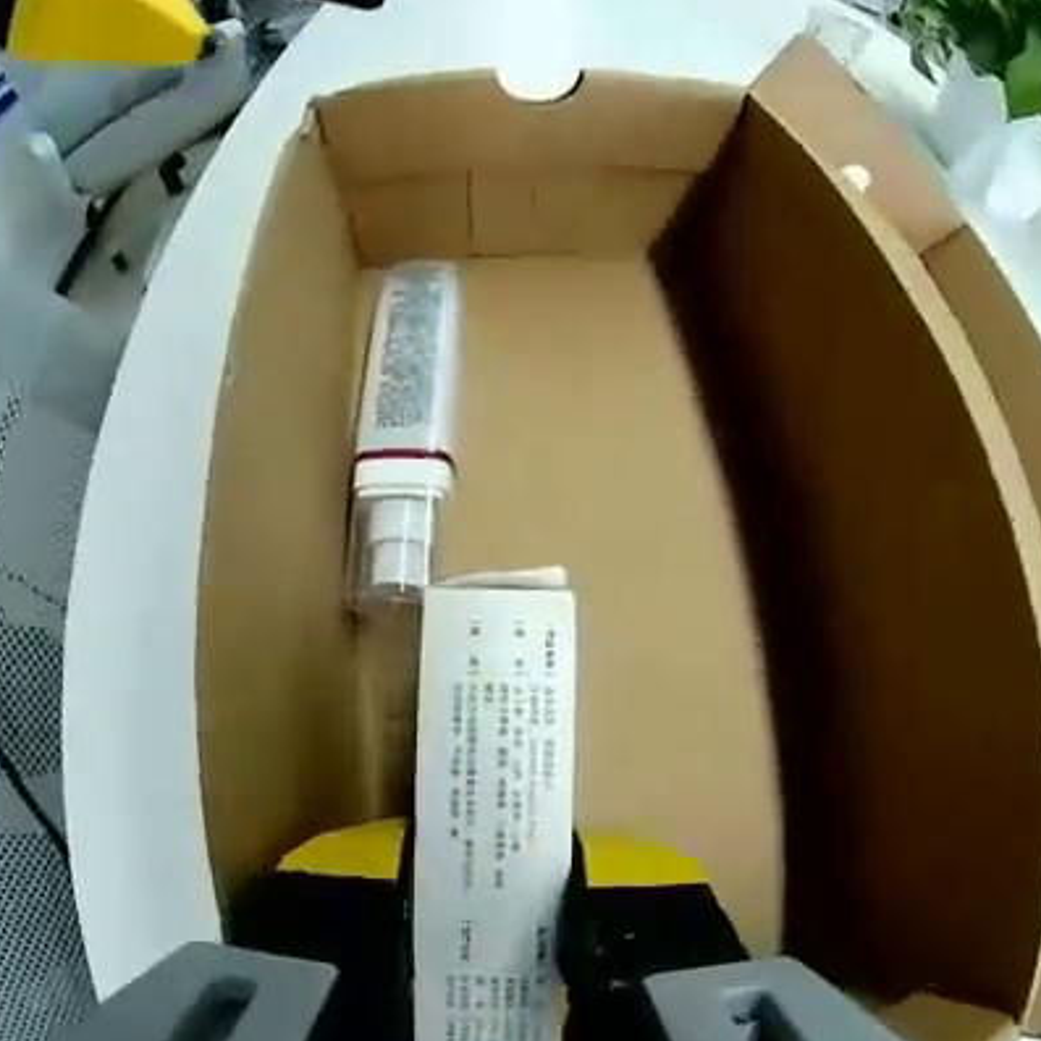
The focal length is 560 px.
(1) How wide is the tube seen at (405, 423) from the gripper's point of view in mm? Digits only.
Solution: 27
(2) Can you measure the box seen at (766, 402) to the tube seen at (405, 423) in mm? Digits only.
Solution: 120
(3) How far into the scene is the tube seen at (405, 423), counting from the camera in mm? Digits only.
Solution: 150
